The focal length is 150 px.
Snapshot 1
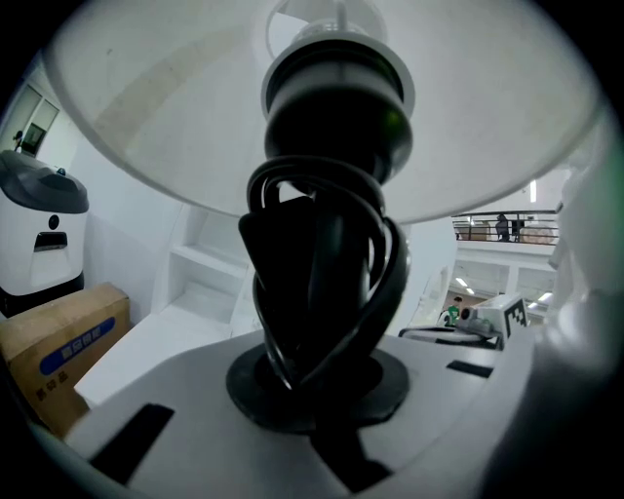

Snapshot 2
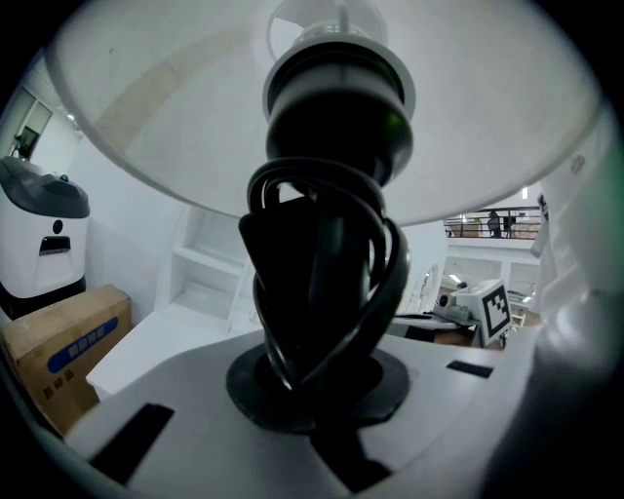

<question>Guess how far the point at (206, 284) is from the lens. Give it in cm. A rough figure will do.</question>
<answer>65 cm</answer>
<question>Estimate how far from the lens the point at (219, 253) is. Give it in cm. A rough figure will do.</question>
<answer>66 cm</answer>
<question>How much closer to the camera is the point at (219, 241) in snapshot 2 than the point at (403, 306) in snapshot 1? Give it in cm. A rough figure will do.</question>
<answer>50 cm</answer>
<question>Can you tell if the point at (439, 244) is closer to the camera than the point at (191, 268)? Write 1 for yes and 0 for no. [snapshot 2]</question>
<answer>0</answer>
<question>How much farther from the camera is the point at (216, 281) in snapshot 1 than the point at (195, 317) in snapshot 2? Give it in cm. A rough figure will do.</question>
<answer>16 cm</answer>
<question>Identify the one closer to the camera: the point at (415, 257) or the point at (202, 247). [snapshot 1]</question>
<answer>The point at (202, 247)</answer>
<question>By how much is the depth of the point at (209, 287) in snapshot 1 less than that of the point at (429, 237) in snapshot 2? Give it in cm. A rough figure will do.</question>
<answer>84 cm</answer>
